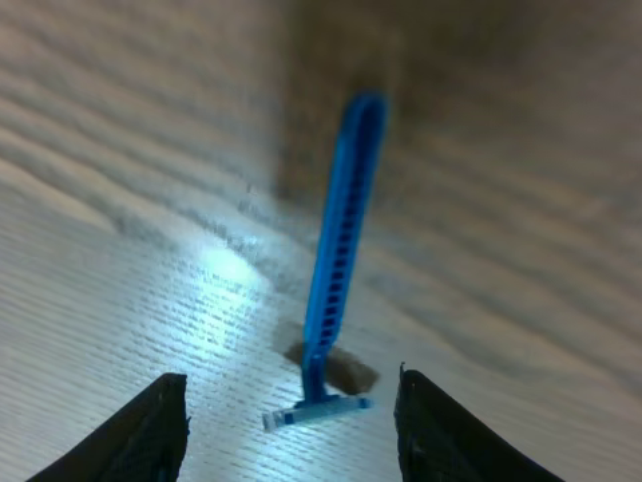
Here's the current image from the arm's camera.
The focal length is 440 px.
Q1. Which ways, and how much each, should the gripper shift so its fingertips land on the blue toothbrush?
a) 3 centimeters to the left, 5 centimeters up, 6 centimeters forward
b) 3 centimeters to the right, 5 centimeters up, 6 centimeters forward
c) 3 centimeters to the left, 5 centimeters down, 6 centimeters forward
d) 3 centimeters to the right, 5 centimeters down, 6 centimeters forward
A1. b) 3 centimeters to the right, 5 centimeters up, 6 centimeters forward

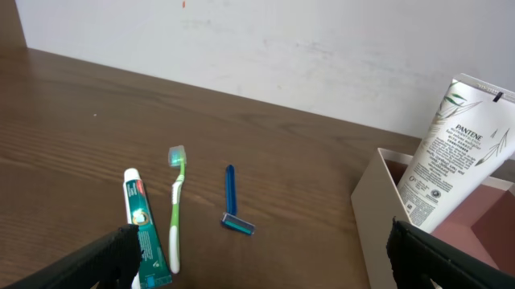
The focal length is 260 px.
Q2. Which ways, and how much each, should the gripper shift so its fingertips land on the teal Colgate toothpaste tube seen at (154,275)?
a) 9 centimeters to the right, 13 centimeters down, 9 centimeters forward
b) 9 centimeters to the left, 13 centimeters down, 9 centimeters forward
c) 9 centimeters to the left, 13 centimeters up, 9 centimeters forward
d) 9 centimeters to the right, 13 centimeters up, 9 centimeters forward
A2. b) 9 centimeters to the left, 13 centimeters down, 9 centimeters forward

